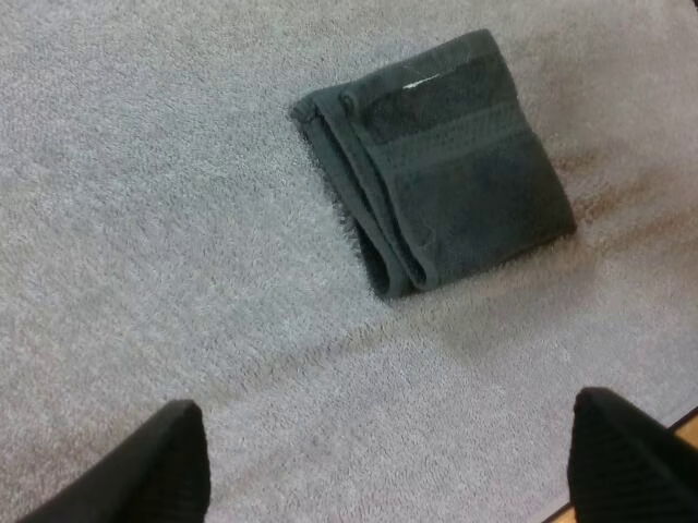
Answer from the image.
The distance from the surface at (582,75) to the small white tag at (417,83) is 17.5 cm.
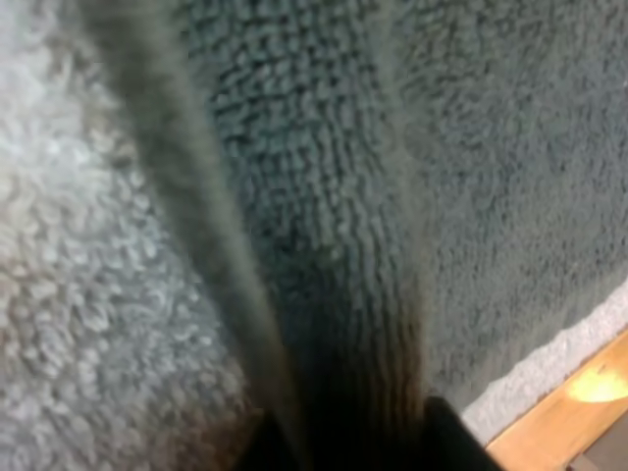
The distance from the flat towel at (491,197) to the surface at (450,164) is 1.4 cm.
